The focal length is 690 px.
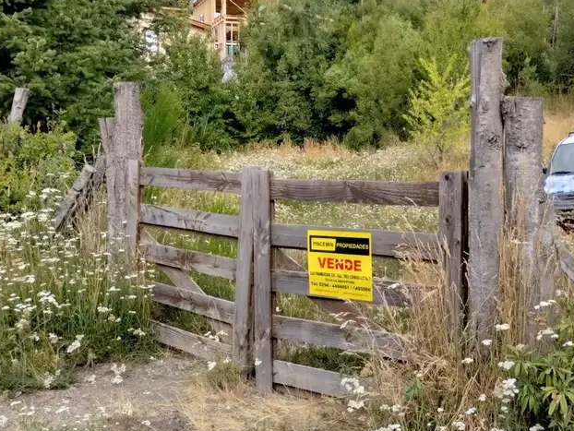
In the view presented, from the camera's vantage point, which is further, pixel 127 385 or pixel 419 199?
pixel 127 385

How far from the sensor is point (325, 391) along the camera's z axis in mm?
4744

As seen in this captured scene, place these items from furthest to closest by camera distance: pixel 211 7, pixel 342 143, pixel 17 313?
pixel 211 7
pixel 342 143
pixel 17 313

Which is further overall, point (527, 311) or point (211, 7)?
point (211, 7)

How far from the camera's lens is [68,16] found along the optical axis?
9545 millimetres

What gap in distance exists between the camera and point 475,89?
12.7ft

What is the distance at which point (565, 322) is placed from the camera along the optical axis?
3.55 metres

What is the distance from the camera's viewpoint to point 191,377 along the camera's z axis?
547cm

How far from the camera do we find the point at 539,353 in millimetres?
3617

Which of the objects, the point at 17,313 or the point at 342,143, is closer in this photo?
the point at 17,313

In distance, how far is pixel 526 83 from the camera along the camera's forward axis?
29050 mm

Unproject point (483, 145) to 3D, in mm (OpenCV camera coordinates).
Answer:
(1123, -400, 3846)

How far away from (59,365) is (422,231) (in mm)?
3060

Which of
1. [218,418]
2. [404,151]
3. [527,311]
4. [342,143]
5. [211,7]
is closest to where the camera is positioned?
[527,311]

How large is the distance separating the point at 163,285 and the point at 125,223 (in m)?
0.73

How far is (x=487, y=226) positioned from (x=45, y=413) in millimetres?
3189

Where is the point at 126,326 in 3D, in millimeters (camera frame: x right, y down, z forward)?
(-1382, 951, 6162)

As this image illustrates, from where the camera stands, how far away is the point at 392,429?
369 centimetres

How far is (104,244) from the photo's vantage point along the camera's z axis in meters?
6.90

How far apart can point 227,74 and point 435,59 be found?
621 inches

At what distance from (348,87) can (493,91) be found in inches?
833

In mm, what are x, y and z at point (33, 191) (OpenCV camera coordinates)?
(-2645, -263, 7381)

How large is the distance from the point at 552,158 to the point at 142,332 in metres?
9.56
